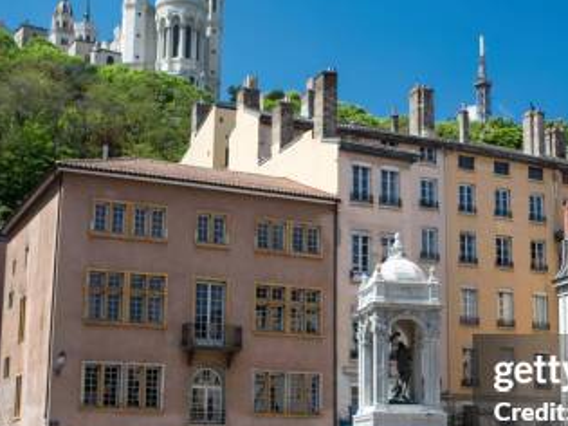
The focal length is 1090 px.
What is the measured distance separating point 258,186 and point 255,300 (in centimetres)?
475

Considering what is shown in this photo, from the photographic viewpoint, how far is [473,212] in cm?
4985

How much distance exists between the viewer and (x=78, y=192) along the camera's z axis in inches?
1661

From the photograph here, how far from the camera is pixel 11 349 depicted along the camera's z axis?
160ft

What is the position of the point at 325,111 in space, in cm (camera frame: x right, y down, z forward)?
(183, -448, 4809)

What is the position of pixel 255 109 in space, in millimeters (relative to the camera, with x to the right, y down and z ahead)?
(-1473, -5370, 57073)

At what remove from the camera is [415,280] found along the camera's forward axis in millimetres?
23504

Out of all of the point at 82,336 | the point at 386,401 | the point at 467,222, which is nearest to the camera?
the point at 386,401

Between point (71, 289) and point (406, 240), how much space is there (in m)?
15.0

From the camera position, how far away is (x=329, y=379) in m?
44.4

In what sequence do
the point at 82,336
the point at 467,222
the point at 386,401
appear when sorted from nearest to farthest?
the point at 386,401, the point at 82,336, the point at 467,222

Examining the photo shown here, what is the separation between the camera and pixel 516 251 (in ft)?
165

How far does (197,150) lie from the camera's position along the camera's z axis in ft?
206

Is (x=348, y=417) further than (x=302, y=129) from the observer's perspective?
No

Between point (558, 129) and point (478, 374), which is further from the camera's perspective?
point (558, 129)

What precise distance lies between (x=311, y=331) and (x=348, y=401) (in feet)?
10.8

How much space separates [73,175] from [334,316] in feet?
39.2

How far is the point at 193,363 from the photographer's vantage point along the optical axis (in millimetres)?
42384

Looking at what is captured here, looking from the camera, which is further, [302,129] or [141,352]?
[302,129]

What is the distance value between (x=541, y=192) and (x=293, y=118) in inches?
505

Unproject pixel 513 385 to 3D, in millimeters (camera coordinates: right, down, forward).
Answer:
(10320, 7766, 48187)

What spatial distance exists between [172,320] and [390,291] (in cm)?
2039

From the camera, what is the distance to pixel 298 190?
46.3m
